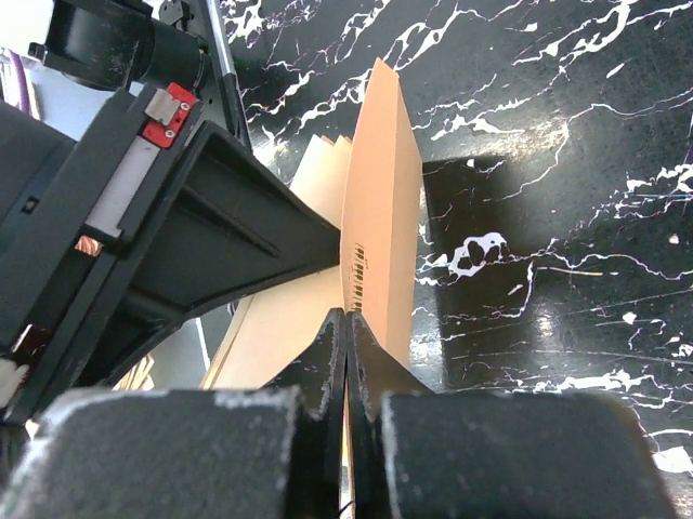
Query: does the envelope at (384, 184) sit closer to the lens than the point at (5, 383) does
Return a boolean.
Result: false
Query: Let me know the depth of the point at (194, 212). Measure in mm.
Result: From the lens, the point at (194, 212) is about 144 mm away.
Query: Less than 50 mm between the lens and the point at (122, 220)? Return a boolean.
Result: false
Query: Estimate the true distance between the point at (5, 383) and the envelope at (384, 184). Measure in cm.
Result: Taking depth into account, the point at (5, 383) and the envelope at (384, 184) are 14.7 cm apart.
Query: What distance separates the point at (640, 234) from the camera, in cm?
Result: The z-distance from the camera to the point at (640, 234) is 23.7 cm.
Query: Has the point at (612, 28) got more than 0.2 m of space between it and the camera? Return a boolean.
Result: true
